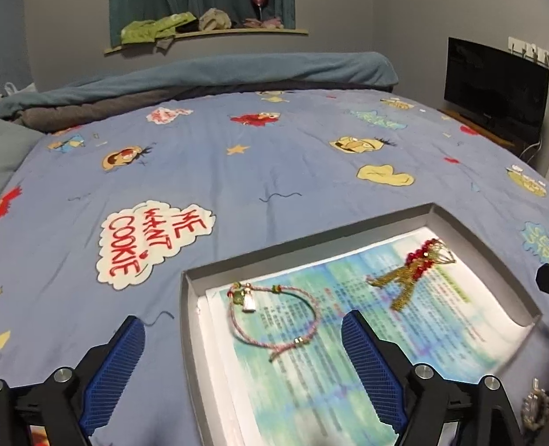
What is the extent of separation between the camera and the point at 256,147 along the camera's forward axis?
20.45 inches

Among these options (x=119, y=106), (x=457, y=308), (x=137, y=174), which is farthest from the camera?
(x=119, y=106)

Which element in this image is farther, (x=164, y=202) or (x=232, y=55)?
(x=232, y=55)

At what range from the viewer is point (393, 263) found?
26.3 centimetres

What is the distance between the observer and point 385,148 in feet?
1.727

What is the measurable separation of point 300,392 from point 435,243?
0.731ft

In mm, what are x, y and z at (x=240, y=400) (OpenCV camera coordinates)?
(-21, 124, 161)

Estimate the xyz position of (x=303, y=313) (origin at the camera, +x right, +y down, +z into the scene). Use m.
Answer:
(0.025, 0.076, 0.222)

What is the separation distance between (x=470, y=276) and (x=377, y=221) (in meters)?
0.128

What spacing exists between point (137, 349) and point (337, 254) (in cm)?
21.7

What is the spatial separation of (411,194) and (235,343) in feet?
1.076

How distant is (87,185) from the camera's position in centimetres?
41.6

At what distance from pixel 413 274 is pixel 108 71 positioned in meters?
2.286

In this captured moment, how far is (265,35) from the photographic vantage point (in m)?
1.844

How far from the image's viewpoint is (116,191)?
39.3cm

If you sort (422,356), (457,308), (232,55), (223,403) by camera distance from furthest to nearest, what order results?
(232,55), (457,308), (422,356), (223,403)

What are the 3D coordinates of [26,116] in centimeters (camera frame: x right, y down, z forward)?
(-95.8, -46.0, 68.0)

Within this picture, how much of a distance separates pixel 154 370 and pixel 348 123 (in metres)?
0.669

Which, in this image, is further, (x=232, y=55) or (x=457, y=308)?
(x=232, y=55)

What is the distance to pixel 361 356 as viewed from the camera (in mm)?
91

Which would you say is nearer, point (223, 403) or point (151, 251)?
point (223, 403)

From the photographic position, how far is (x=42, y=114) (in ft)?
2.330

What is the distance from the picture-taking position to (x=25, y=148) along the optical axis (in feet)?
1.934
